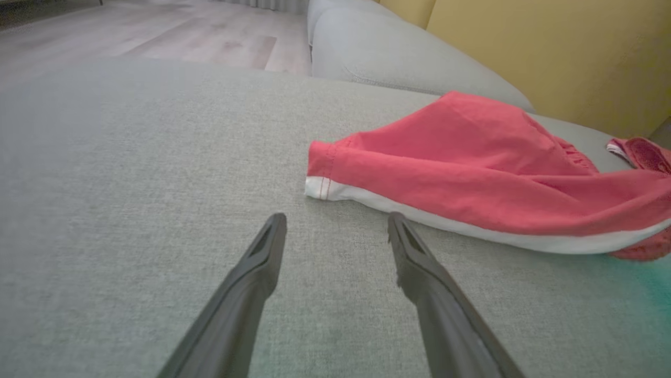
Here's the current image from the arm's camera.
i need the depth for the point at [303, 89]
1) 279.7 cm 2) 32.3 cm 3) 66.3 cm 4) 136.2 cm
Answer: 2) 32.3 cm
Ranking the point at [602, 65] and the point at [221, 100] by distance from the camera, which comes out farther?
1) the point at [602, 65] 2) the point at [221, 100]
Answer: 1) the point at [602, 65]
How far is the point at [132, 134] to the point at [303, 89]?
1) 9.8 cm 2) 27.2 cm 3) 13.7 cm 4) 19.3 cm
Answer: 4) 19.3 cm
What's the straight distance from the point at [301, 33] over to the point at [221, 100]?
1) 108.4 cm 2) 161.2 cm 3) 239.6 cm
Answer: 3) 239.6 cm
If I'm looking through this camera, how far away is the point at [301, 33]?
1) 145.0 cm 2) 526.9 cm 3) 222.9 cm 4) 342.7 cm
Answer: 3) 222.9 cm
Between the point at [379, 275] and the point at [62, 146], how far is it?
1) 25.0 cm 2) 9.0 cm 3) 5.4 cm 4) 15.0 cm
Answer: 1) 25.0 cm
